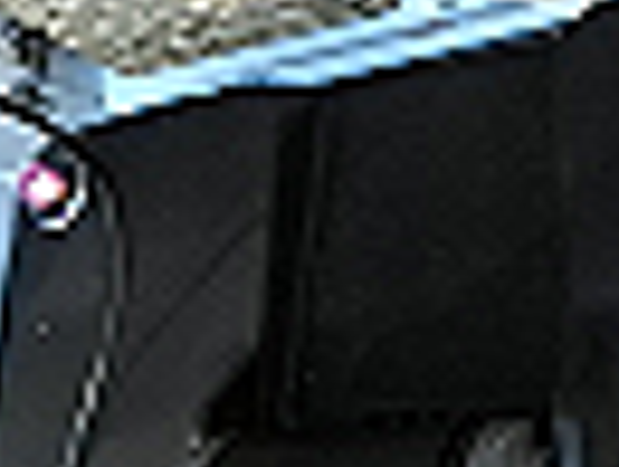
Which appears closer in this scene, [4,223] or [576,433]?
[576,433]

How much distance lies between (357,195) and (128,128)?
0.608ft

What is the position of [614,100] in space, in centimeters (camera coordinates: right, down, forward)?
(16.8, -7.4, 44.4)

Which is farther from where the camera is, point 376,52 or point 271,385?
point 376,52

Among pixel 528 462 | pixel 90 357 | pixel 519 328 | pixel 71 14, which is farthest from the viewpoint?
pixel 71 14

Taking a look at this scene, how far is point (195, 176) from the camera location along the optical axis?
591 mm

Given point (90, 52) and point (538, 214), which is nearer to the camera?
point (538, 214)

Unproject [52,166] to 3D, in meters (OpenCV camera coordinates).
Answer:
(-0.183, -0.047, 0.648)

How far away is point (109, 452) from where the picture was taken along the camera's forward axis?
0.549 metres

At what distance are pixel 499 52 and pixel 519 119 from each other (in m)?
0.056

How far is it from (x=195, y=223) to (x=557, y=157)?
9.54 inches

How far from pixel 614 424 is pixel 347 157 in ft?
0.883

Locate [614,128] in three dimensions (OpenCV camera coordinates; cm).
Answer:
(16.6, -5.8, 43.9)

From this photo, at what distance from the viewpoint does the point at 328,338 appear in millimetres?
523

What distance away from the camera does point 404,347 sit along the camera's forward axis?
1.617 ft

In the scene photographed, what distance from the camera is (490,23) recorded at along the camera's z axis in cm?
72.1

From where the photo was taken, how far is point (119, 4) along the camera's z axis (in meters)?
0.755

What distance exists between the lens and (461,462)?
0.341 m

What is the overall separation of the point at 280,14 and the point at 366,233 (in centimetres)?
29.5

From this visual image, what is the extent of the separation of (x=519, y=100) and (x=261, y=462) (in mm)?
280

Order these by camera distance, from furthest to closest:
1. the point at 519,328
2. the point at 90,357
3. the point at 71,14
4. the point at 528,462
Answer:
the point at 71,14 > the point at 90,357 > the point at 519,328 > the point at 528,462

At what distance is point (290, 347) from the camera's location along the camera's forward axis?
525 millimetres

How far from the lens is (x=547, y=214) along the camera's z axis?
1.573 feet
